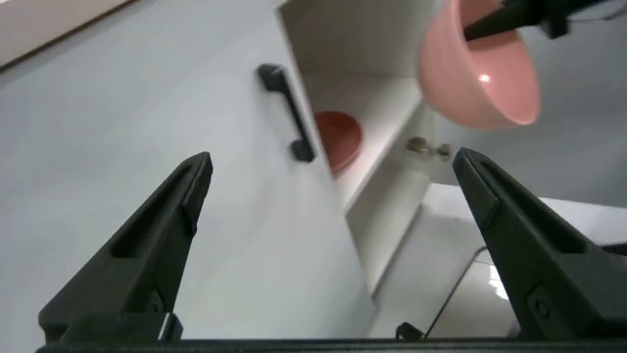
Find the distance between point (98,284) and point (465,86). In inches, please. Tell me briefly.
Best guess: 11.8 inches.

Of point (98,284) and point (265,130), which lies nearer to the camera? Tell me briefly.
Going with point (98,284).

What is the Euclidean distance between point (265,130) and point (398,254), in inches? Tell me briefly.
Estimated: 25.7 inches.

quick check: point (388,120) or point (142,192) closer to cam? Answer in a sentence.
Pretty sure it's point (142,192).

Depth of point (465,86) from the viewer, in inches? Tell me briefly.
Estimated at 11.2 inches.

